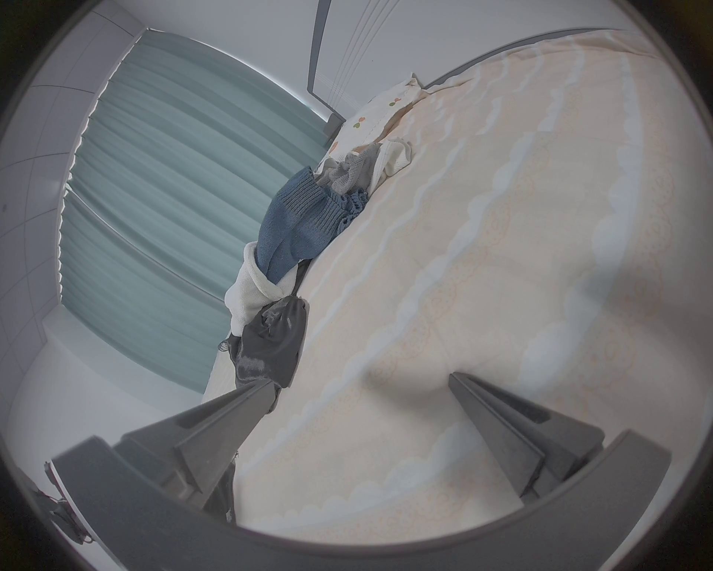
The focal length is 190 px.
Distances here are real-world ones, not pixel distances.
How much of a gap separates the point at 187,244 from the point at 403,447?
6.139ft

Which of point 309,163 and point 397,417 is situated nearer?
point 397,417

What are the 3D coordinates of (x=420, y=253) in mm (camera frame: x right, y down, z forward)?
(46, -24, 135)

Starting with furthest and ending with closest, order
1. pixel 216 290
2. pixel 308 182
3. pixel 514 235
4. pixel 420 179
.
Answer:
pixel 216 290
pixel 308 182
pixel 420 179
pixel 514 235

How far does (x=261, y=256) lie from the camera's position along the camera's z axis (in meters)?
0.289

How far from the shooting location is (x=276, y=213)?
281 millimetres

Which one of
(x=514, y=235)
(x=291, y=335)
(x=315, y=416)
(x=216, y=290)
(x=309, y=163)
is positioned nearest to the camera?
(x=514, y=235)

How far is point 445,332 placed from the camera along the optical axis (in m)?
0.091

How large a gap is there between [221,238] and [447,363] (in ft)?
5.654

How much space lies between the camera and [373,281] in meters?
0.163

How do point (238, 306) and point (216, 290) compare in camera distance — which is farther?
point (216, 290)

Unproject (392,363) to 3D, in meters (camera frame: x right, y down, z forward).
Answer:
(0.021, 0.045, 0.106)

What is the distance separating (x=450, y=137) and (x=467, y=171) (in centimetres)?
10.0

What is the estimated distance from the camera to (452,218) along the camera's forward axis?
12.4 cm

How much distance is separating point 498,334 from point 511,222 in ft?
0.205

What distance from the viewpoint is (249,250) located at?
291mm

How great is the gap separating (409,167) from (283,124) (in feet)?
4.810

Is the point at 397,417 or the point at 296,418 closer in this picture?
the point at 397,417

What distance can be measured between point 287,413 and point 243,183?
5.143ft

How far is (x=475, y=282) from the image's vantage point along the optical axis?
9.0 cm

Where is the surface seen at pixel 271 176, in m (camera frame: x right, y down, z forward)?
(-0.633, -0.814, 1.249)

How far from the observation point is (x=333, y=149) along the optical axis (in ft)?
1.711

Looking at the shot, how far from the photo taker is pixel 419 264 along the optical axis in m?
0.129
